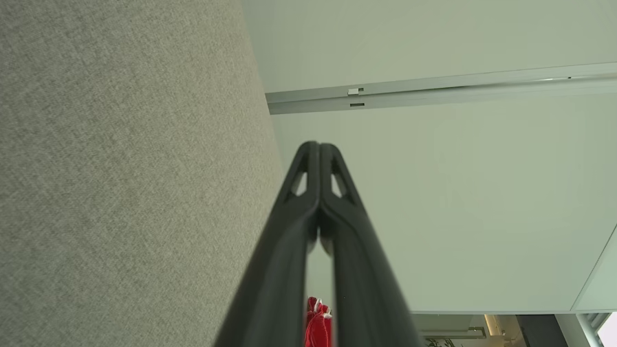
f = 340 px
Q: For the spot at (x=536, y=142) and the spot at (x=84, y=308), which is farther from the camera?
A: The spot at (x=536, y=142) is the farther one.
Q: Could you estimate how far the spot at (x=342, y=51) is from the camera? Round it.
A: The depth is 63 centimetres.
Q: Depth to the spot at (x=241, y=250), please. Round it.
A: The camera is 31 centimetres from the spot at (x=241, y=250).
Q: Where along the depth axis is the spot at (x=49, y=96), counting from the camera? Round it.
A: The spot at (x=49, y=96) sits about 13 centimetres away.
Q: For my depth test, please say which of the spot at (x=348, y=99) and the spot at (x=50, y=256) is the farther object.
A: It's the spot at (x=348, y=99).
